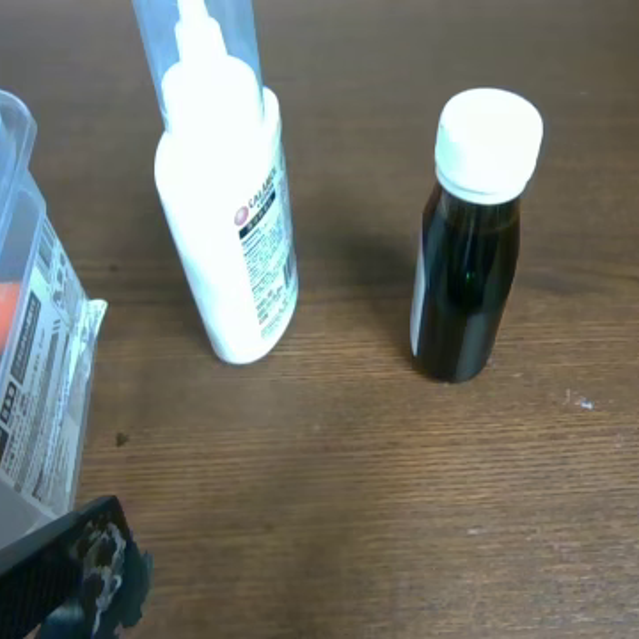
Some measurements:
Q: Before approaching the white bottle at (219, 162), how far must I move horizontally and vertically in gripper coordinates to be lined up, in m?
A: Left: 0.055 metres, up: 0.043 metres
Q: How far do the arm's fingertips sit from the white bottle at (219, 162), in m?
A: ~0.121 metres
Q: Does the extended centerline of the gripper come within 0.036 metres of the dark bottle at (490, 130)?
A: No
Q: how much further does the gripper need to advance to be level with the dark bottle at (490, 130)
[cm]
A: ~9.9 centimetres
